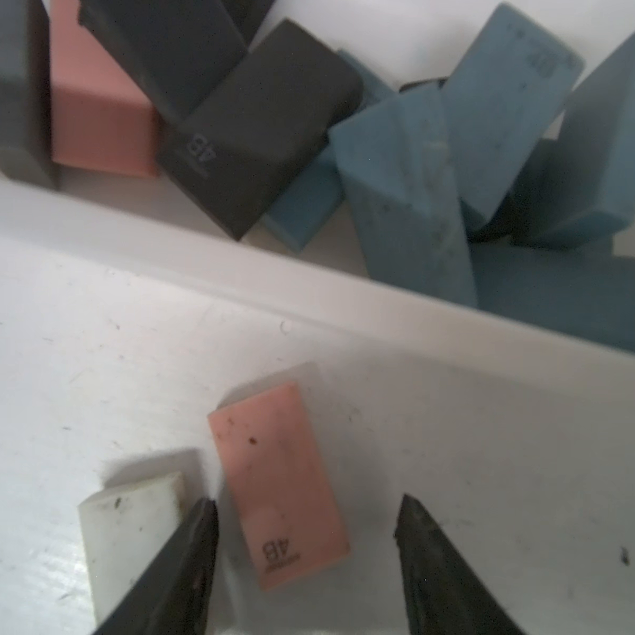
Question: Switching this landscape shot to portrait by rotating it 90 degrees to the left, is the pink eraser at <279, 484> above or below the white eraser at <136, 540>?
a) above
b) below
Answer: a

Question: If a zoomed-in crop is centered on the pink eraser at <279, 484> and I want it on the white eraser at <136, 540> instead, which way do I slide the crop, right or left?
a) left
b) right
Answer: a

